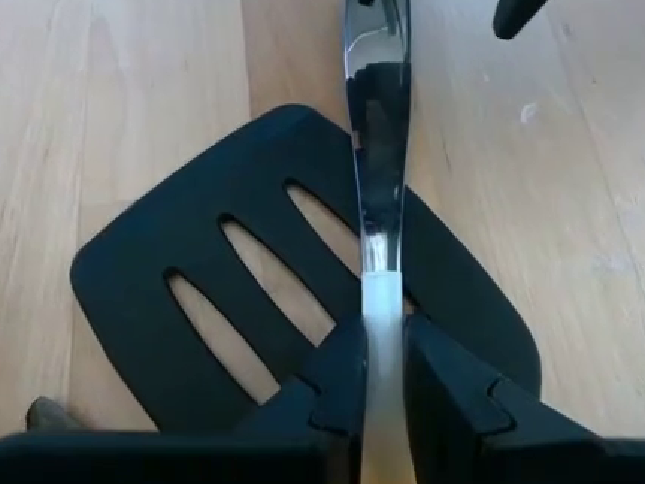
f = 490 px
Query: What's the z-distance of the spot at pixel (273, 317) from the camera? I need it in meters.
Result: The distance from the camera to the spot at pixel (273, 317) is 0.104 m.
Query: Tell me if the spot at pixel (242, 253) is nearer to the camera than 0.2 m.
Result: Yes.
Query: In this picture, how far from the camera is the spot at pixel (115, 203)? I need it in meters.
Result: The z-distance from the camera to the spot at pixel (115, 203) is 0.117 m.
